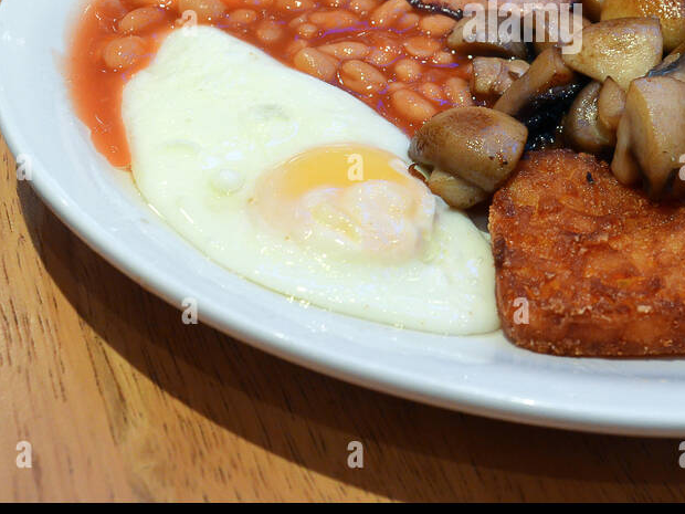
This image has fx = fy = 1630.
camera depth of the breakfast plate for two @ x=626, y=390 (centimeters): 33.6
